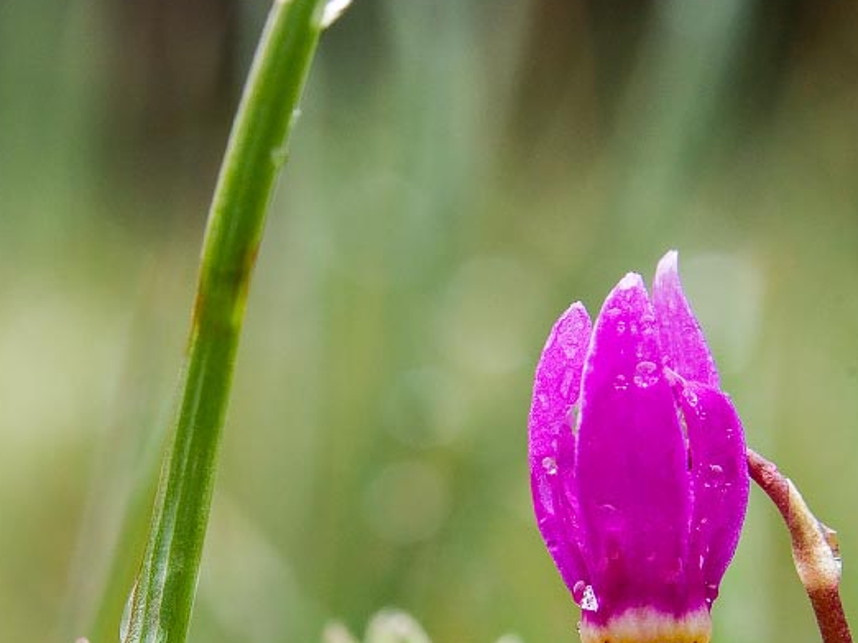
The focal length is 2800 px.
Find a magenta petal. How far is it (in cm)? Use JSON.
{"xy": [633, 466], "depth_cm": 11.2}
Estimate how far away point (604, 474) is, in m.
0.11
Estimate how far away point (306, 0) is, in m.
0.11
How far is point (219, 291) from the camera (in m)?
0.11
